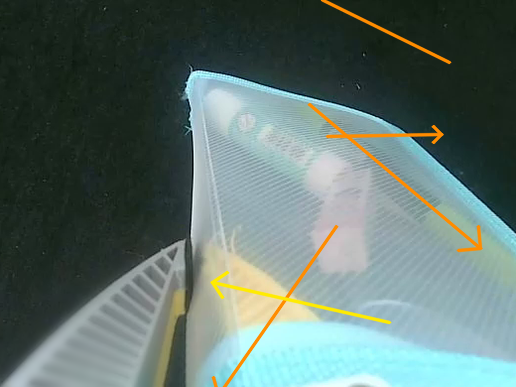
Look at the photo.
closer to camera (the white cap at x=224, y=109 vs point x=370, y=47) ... the white cap at x=224, y=109
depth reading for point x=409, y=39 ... 0.28 m
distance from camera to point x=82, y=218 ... 0.26 m
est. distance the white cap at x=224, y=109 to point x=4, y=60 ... 0.13 m
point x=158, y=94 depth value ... 0.26 m
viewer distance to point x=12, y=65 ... 0.26 m
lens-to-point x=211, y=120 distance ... 0.23 m
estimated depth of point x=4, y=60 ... 0.26 m
